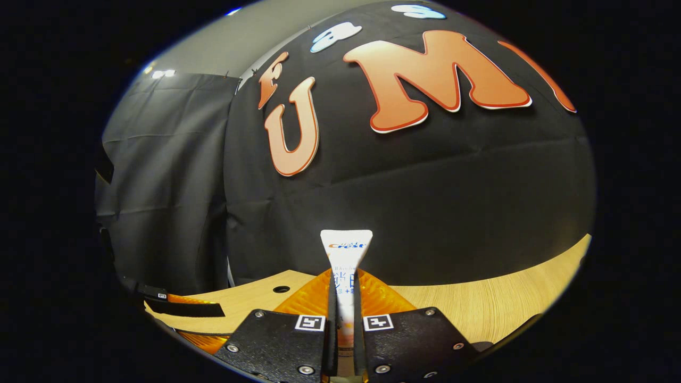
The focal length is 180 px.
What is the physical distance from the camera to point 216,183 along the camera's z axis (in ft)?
2.030

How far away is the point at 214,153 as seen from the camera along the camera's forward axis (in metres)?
0.623

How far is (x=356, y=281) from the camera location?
0.379 feet

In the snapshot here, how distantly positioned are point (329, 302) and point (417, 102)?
33.6 centimetres

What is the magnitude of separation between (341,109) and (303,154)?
17.2cm

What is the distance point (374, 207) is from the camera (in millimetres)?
337

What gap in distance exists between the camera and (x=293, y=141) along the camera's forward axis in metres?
0.462

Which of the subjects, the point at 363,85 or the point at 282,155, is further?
the point at 282,155

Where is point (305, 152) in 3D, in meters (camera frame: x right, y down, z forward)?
(-0.101, -0.134, 0.434)

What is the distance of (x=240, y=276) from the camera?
623mm

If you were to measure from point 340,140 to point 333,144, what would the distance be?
2.1 centimetres

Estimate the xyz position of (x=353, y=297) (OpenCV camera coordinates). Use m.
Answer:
(0.007, 0.080, 0.100)

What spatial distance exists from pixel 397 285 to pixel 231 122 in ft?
3.440

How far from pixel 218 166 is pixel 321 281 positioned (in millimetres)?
807

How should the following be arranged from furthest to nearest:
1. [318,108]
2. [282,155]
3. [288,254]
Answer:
[288,254] > [282,155] > [318,108]

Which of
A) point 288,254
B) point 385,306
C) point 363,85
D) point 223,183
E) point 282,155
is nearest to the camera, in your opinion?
point 385,306

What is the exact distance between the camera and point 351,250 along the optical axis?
0.155 metres

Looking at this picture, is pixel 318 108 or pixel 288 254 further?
pixel 288 254

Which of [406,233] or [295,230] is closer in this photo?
[406,233]

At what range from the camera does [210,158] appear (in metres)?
0.608

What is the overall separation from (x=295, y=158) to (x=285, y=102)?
24.8cm

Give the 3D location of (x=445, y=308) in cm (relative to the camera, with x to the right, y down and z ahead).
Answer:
(18.0, 22.3, 19.2)

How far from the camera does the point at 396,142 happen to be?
28.3cm
